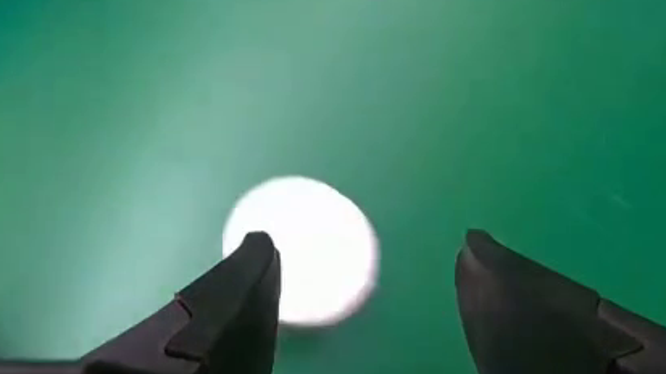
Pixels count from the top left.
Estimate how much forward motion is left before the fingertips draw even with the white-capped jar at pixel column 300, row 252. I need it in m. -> ~0.056 metres.
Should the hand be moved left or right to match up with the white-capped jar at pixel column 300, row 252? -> Left.
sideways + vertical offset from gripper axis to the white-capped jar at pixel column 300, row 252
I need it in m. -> 0.016 metres left, 0.029 metres down.
